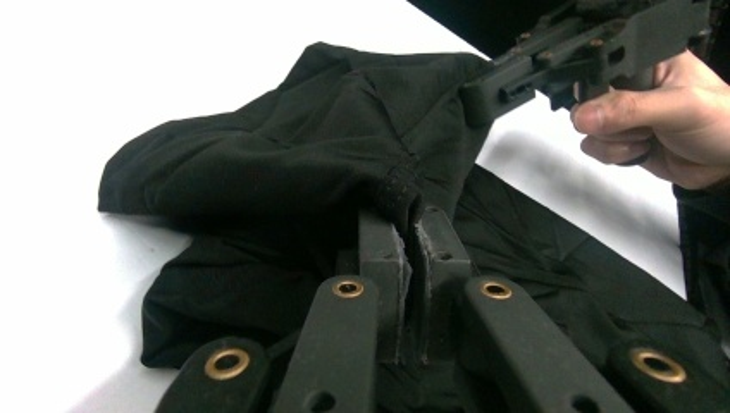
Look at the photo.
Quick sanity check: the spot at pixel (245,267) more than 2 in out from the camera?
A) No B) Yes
B

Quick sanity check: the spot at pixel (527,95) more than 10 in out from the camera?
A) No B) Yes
A

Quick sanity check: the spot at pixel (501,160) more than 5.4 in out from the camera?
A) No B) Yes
B

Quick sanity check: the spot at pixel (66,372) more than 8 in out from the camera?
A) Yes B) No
B

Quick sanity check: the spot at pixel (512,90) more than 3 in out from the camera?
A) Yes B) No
A

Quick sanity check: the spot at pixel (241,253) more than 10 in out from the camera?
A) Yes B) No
B

